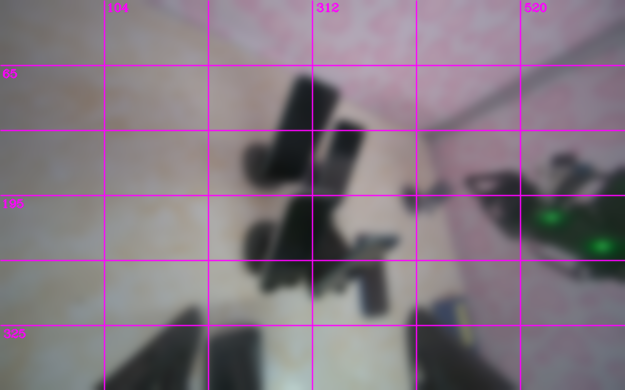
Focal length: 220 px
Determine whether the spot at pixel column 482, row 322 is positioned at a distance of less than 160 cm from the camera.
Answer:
yes
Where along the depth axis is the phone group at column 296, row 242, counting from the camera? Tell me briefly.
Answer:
Looks like 27.6 cm.
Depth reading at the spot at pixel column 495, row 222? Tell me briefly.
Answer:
About 42.2 cm from the camera.
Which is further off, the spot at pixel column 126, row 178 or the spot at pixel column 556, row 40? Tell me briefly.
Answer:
The spot at pixel column 556, row 40, I'd say.
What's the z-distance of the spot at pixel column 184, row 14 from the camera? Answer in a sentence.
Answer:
I'd say 40.4 cm.
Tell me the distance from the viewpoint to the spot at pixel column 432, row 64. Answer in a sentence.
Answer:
It's roughly 55.3 cm from the lens.
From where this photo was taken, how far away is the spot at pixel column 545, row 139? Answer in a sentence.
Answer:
The spot at pixel column 545, row 139 sits about 58.4 cm away.
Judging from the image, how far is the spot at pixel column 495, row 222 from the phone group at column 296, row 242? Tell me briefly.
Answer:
Approximately 40.8 cm.
